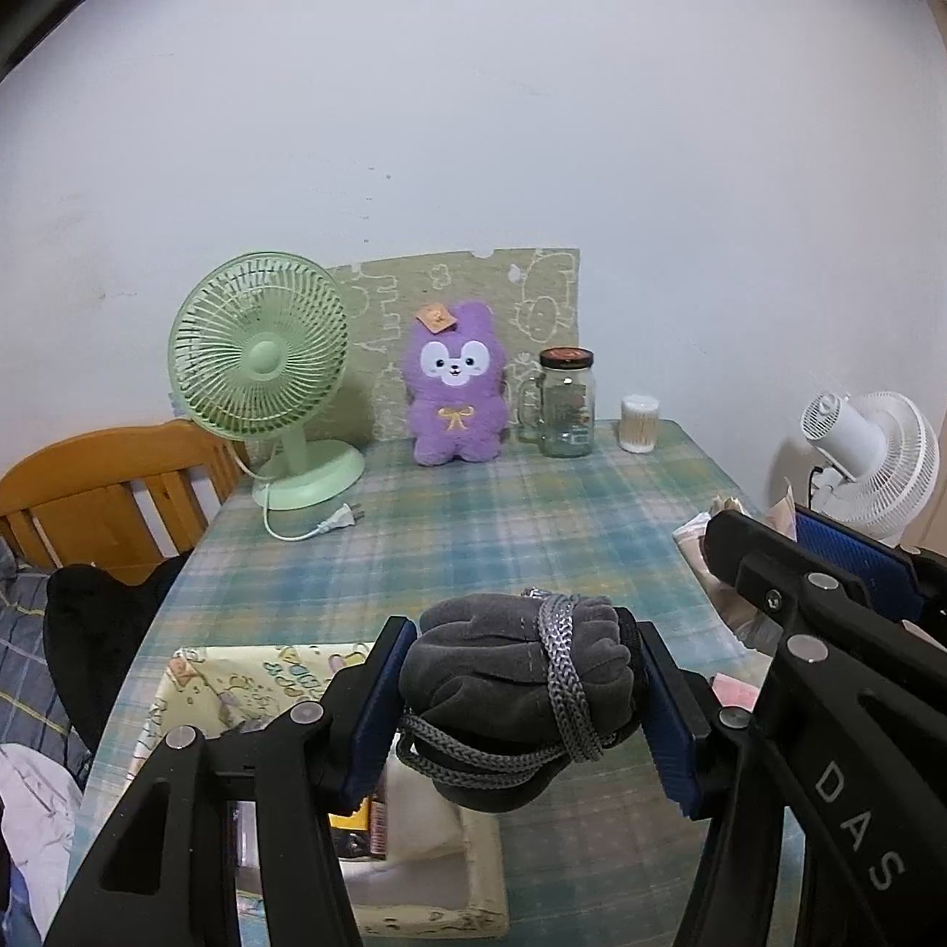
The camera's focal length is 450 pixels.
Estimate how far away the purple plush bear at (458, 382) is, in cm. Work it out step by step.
Physical span ≈ 12.7 cm
Edge pixels: (407, 387), (501, 379)
Span in the image = √((501 - 407)² + (387 - 379)²) = 94 px
Distance from the camera = focal length · physical span / span in the image = 450 · 12.7 / 94 = 60.8 cm
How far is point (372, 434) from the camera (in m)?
0.677
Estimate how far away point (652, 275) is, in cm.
59.7
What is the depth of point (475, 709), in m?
0.089
